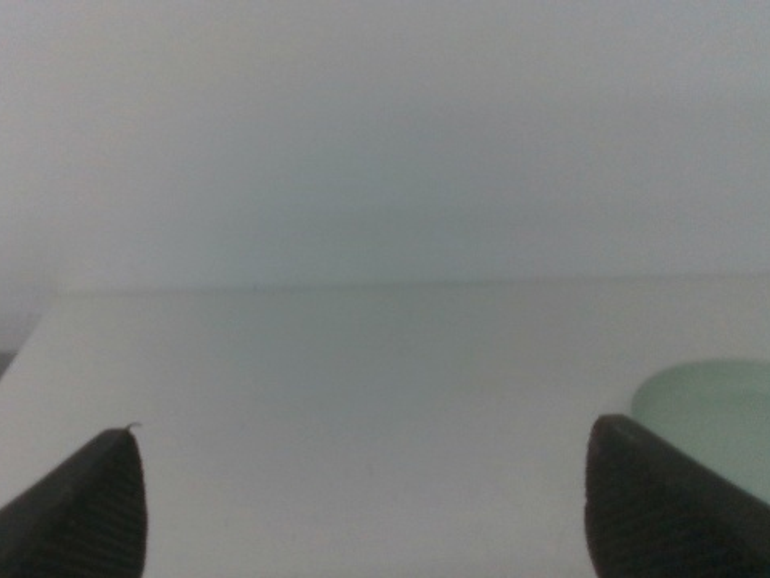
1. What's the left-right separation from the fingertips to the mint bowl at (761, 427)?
Right by 26.4 centimeters.
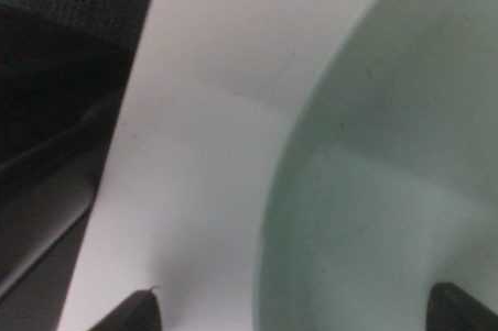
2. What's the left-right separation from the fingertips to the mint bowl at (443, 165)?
Right by 3.5 centimeters.
